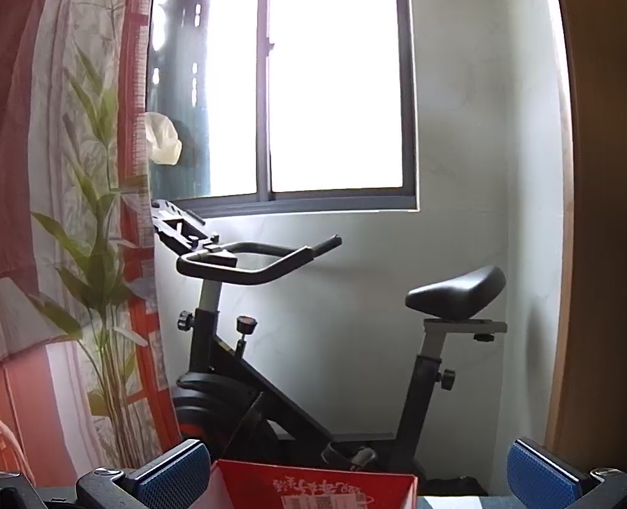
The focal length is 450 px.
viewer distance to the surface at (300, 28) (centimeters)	148.2
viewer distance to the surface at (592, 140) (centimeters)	63.1
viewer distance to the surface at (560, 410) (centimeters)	68.8
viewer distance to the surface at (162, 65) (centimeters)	162.8
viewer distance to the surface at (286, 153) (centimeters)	153.3
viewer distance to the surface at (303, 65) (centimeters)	149.3
